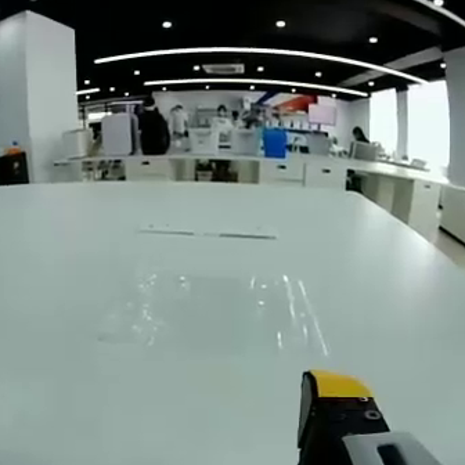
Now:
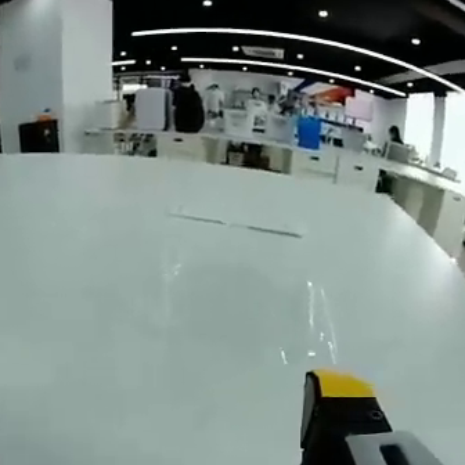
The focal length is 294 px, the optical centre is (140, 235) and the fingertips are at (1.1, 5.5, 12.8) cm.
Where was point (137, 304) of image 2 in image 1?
[117, 316]
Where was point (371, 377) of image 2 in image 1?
[365, 371]
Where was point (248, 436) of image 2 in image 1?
[245, 432]
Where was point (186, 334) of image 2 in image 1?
[168, 340]
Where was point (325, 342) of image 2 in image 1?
[310, 333]
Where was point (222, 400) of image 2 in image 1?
[212, 400]
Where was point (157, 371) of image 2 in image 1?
[143, 378]
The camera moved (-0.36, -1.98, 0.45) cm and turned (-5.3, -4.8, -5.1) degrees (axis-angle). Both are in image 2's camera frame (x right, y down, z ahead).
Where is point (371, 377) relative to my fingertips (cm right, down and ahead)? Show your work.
Match in image 1: (365, 371)
Lens distortion: too large to triangulate
Depth by eye ~ 21.2 cm
Right of the camera ~ 24.6 cm
Down from the camera ~ 15.1 cm
Offset = (right, down, depth) - fingertips = (24.6, 15.1, 21.2) - (1.1, 5.5, 12.8) = (23.5, 9.6, 8.4) cm
Between the fingers? no
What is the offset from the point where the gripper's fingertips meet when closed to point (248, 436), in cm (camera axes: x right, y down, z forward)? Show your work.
Match in image 1: (245, 432)
Lens distortion: too large to triangulate
Depth by eye ~ 18.5 cm
Right of the camera ~ 8.7 cm
Down from the camera ~ 16.3 cm
Offset = (right, down, depth) - fingertips = (8.7, 16.3, 18.5) - (1.1, 5.5, 12.8) = (7.6, 10.8, 5.7) cm
Between the fingers? no
